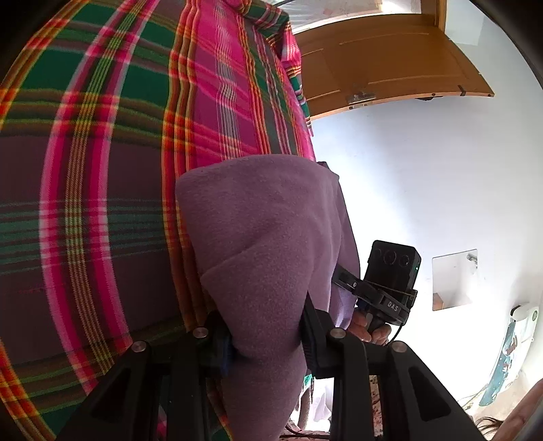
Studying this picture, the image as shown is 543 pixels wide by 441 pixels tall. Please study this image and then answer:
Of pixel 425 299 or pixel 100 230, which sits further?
pixel 425 299

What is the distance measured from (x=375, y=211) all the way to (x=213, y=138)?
1347 millimetres

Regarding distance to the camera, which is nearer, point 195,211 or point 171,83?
point 195,211

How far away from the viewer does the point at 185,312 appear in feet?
0.41

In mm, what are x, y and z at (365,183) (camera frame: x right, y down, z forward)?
(658, -378, 1280)

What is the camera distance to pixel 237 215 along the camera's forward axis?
0.10 meters

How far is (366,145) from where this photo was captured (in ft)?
4.04

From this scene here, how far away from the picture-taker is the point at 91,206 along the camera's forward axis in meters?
0.08

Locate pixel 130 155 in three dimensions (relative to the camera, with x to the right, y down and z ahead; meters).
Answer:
(-0.086, -0.052, 0.101)

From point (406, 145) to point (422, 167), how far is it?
187mm

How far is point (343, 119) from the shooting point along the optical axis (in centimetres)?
127.8

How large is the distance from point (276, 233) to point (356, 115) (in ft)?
5.12

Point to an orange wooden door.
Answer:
[390,61]

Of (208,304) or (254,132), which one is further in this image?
(254,132)

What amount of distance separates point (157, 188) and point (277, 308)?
104 mm

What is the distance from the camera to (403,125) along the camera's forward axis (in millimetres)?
1061

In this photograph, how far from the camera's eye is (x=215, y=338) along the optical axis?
81mm

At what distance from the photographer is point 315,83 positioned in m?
1.09

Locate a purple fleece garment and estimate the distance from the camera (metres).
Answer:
(265, 244), 0.097 metres
